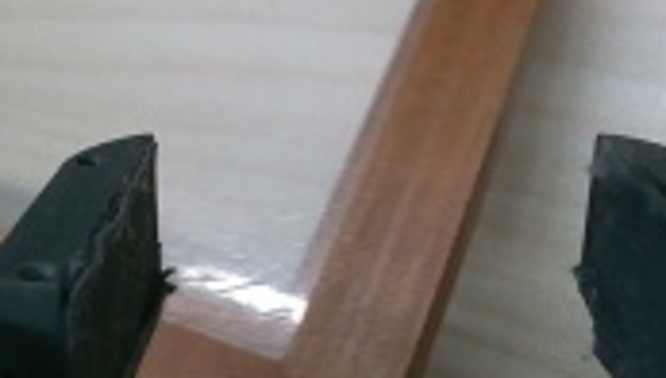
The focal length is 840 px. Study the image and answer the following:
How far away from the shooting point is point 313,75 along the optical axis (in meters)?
0.192

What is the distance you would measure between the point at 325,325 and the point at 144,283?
4.0cm

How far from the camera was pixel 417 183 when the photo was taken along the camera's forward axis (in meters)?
0.130

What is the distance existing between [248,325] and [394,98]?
4.4cm

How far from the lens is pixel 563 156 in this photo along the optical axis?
0.547 feet

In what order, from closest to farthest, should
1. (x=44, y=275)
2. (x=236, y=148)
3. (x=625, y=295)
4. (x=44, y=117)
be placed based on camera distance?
(x=44, y=275), (x=625, y=295), (x=236, y=148), (x=44, y=117)

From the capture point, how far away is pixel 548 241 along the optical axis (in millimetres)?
162

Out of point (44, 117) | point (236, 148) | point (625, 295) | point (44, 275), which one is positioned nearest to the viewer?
point (44, 275)

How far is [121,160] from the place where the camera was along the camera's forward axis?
0.088 meters

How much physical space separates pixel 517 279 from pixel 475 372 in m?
0.019

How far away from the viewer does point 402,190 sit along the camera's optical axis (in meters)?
0.130

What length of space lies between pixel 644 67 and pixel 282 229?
0.081 m

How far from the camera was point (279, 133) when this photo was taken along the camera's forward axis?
0.189 metres

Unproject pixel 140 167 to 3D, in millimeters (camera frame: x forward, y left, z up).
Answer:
(87, 20, 2)

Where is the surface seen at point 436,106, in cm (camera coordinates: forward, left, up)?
(13.6, -1.7, 1.4)

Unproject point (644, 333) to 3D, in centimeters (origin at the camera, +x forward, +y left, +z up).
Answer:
(8.6, -3.1, -1.4)

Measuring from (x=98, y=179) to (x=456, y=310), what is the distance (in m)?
0.095

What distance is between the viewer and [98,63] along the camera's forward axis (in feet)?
0.702

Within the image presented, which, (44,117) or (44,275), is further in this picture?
(44,117)

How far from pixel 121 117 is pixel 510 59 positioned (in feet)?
0.348

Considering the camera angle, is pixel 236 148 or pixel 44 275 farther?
pixel 236 148

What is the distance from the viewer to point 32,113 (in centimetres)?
21.5

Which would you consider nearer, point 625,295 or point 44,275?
point 44,275
